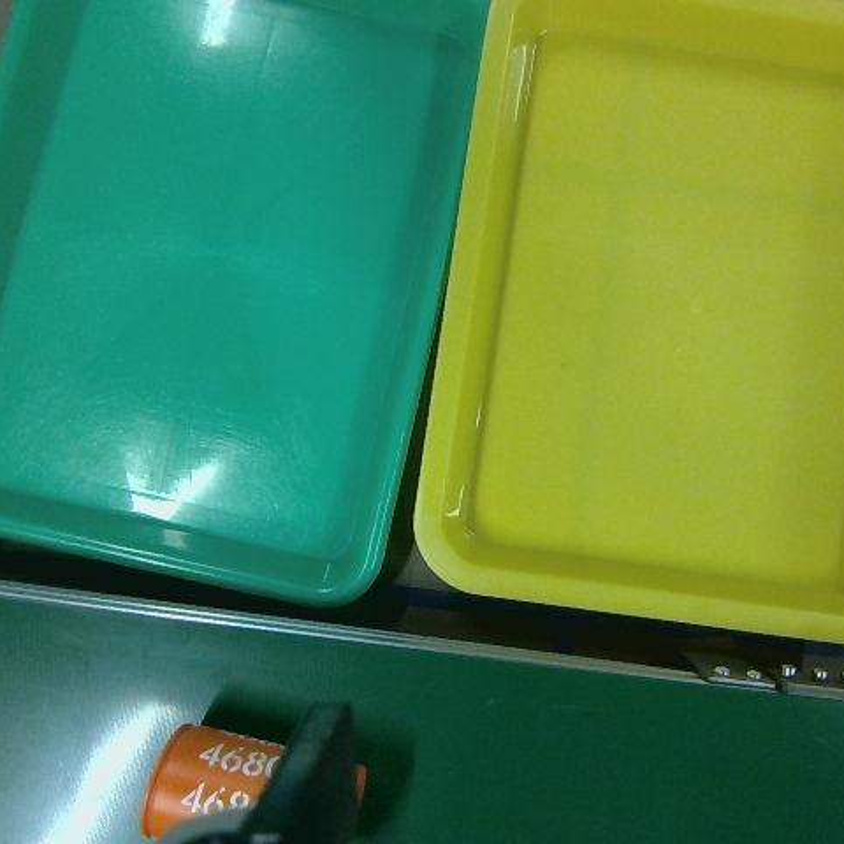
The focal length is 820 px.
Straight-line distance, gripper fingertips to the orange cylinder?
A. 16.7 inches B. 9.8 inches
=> B.
